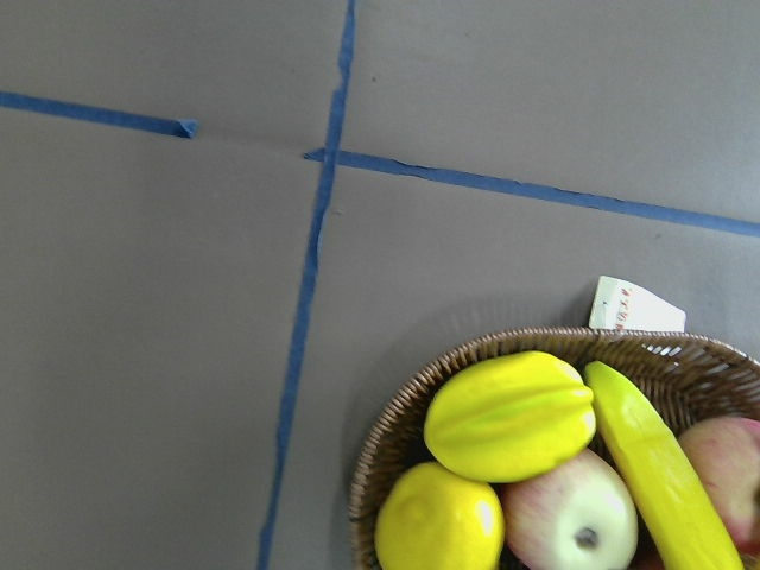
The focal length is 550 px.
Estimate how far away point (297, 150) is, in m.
0.368
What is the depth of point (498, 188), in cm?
38.4
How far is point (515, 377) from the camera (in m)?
0.324
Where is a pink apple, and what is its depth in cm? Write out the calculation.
Position in the image: (571, 519)
Edges: (505, 520), (633, 505)
Span in pixels = √((633 - 505)² + (520 - 505)²) = 129 px
Physical span ≈ 7.3 cm
Depth = focal length · physical span / span in pixels = 550 · 7.3 / 129 = 31.1 cm
